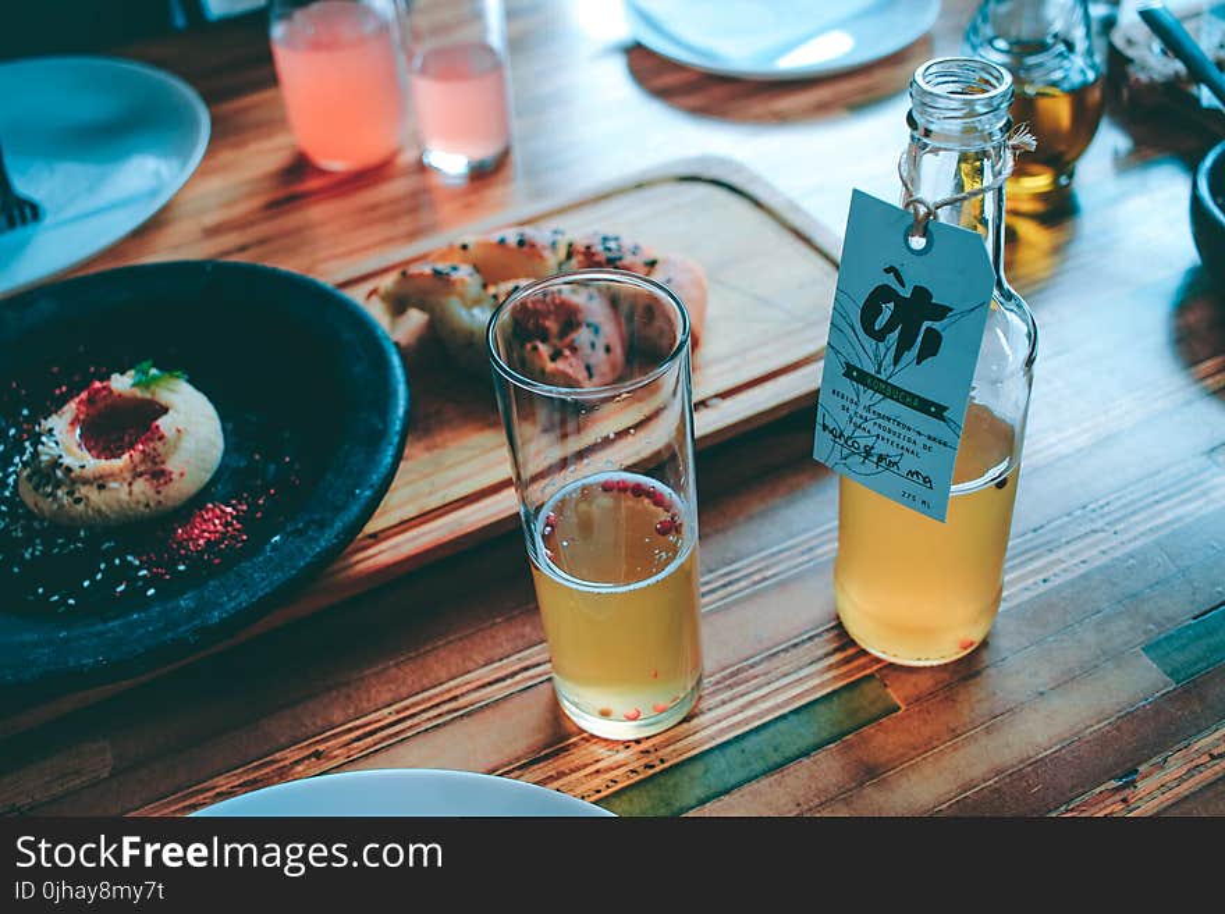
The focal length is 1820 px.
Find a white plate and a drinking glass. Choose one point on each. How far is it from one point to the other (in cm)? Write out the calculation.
White plate: at (404, 797), depth ≈ 52.6 cm
Drinking glass: at (606, 491), depth ≈ 56.1 cm
Gap in the image plane ≈ 10.5 cm
Depth gap = 56.1 − 52.6 = 3.5 cm
Total distance = √(gap in the image plane² + depth gap²) = √(10.5² + 3.5²) = 11.1 cm
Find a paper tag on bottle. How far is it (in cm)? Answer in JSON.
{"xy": [902, 355], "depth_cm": 51.3}
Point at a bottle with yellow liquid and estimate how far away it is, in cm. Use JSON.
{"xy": [905, 546], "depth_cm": 56.3}
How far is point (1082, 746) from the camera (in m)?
0.572
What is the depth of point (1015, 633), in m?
0.610
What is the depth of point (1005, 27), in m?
0.796
